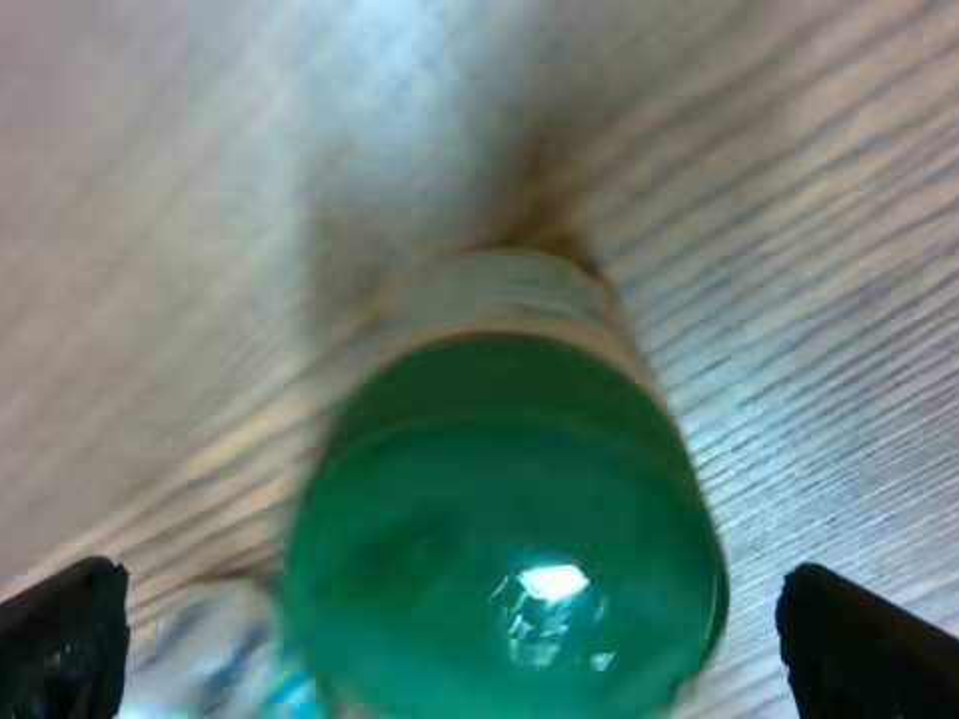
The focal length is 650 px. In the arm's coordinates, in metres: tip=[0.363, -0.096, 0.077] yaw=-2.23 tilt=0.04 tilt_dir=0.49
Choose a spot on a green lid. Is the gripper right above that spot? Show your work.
Green lid: at (508, 582)
Going straight down, the gripper lands at: (468, 594)
Error right in the image ≈ 0.006 m
Error up in the image ≈ 0.004 m
Image right, in the arm's axes = (cos(yaw), sin(yaw)) = (cos(-2.23), sin(-2.23)) = (-0.612, -0.790)
Image up, in the arm's axes = (-sin(yaw), cos(yaw)) = (0.790, -0.612)
Move = error right · image right + error up · image up = 0.006 · (-0.612, -0.790) + 0.004 · (0.790, -0.612) = (-0.001, -0.007) m
Goal = tip + move = (0.363, -0.096) + (-0.001, -0.007) = (0.362, -0.103) m
Length of the move = √((-0.001)² + (-0.007)²) = 0.007 m
Lined up (within 0.02 m)? 0.007 < 0.02, so yes
